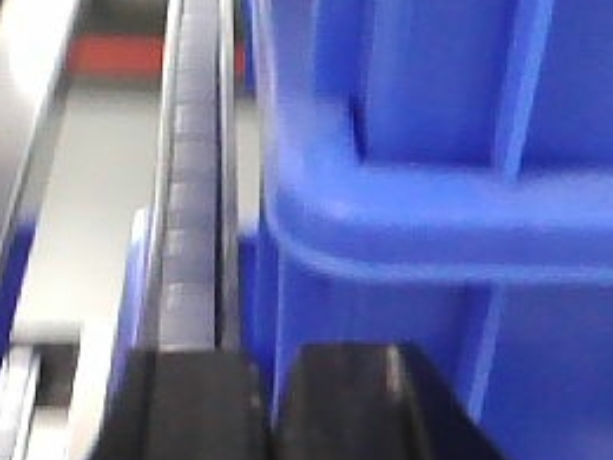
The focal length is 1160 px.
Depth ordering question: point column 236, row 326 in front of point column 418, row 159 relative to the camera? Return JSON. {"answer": false}
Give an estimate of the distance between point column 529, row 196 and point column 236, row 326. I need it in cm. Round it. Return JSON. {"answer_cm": 25}
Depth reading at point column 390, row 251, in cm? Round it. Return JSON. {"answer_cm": 23}
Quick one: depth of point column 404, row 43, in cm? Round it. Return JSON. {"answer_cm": 23}
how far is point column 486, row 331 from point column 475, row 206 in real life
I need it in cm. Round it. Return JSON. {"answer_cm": 3}
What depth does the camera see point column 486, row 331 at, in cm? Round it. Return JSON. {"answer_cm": 25}
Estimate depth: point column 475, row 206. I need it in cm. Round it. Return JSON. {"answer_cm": 23}
